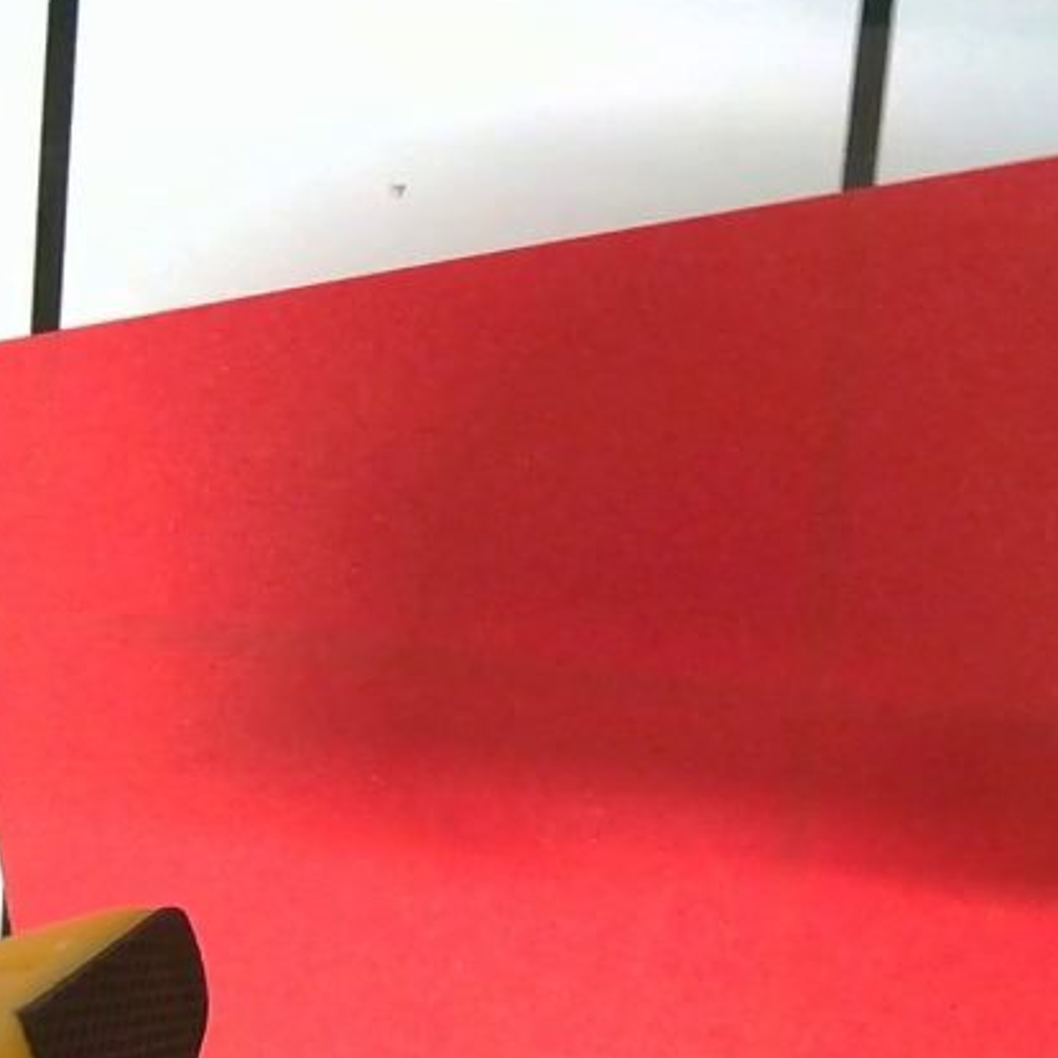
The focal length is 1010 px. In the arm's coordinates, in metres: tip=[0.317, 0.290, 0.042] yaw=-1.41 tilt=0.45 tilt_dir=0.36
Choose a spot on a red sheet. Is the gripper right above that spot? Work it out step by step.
Red sheet: at (676, 687)
Where the gripper would land: (701, 856)
Gap right in the image ≈ -0.003 m
Gap up in the image ≈ 0.021 m
Image right, in the arm's axes = (cos(yaw), sin(yaw)) = (cos(-1.41), sin(-1.41)) = (0.160, -0.987)
Image up, in the arm's axes = (-sin(yaw), cos(yaw)) = (0.987, 0.160)
Move = gap right × image right + gap up × image up = -0.003 × (0.160, -0.987) + 0.021 × (0.987, 0.160) = (0.020, 0.006) m
Target = tip + move = (0.317, 0.290) + (0.020, 0.006) = (0.337, 0.296) m
Distance to move = √(0.020² + 0.006²) = 0.021 m
Lined up (within 0.02 m)? 0.021 ≥ 0.02, so no
